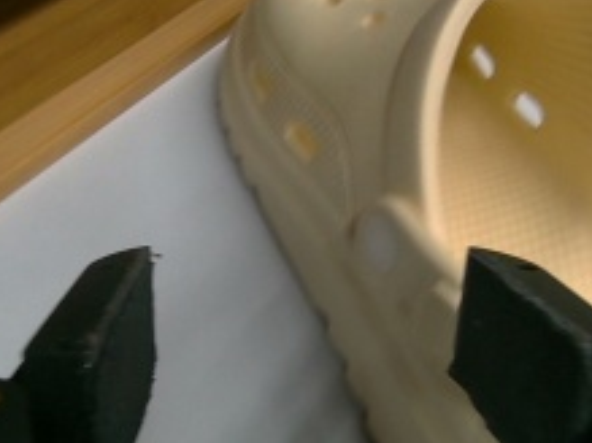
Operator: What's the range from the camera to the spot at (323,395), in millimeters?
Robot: 182 mm
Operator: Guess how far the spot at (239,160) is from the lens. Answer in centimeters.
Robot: 23.5 cm
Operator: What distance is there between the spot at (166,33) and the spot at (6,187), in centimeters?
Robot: 10.6 cm
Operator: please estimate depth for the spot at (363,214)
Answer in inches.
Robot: 6.4 in
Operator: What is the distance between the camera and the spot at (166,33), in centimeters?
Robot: 27.0 cm
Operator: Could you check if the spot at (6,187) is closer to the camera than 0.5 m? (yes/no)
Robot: yes
